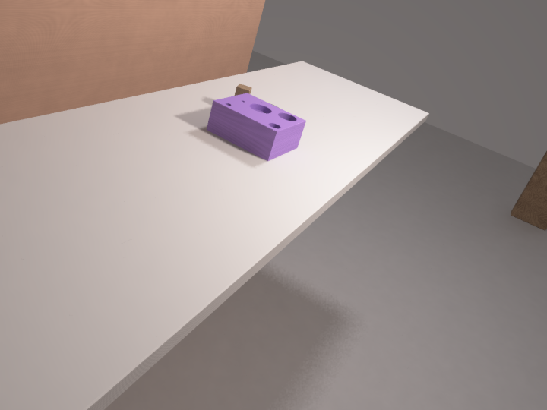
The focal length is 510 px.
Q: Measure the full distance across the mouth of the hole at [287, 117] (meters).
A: 0.044 meters
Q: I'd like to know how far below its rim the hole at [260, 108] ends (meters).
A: 0.013 meters
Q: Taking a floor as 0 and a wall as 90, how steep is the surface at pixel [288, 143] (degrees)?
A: 90 deg
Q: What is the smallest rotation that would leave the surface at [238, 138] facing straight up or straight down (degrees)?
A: 90 deg
